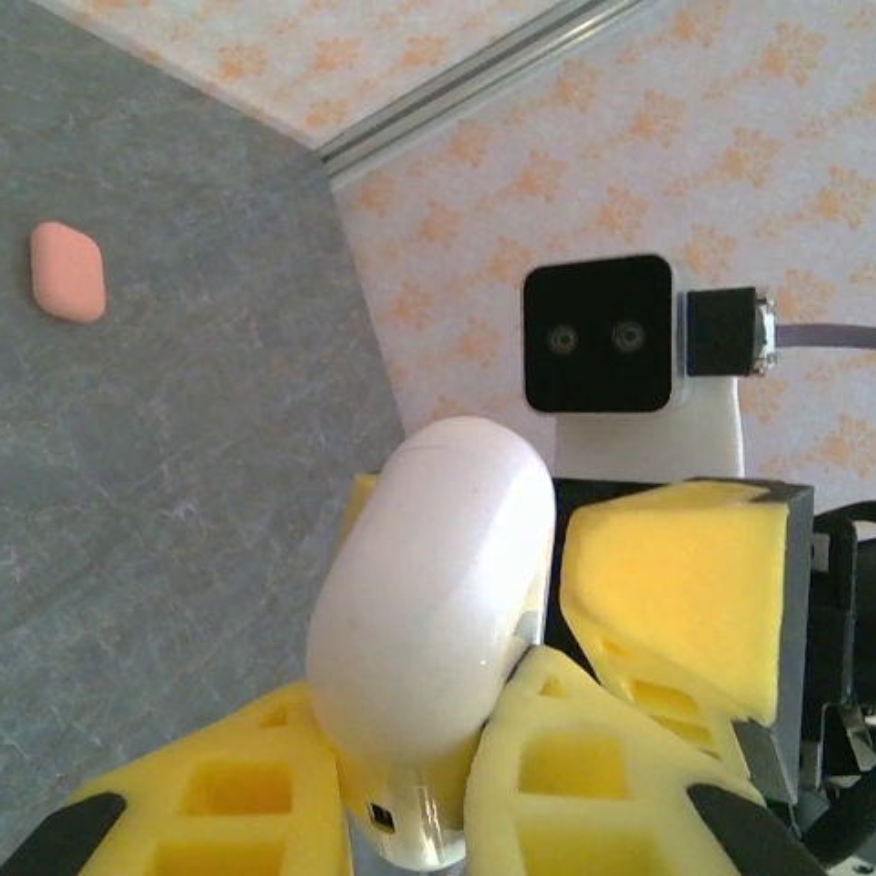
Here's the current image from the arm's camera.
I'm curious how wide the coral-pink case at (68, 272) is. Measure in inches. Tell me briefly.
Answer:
The coral-pink case at (68, 272) has a width of 1.7 in.
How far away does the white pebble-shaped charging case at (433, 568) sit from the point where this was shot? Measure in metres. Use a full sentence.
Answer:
From the viewpoint of this photo, the white pebble-shaped charging case at (433, 568) is 0.070 m away.
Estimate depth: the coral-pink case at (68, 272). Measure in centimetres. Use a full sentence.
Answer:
Along the camera's viewing axis, the coral-pink case at (68, 272) is 42.7 cm out.
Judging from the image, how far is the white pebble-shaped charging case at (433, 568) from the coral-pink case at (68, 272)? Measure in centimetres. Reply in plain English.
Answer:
Straight-line distance, the white pebble-shaped charging case at (433, 568) to the coral-pink case at (68, 272): 42.4 cm.
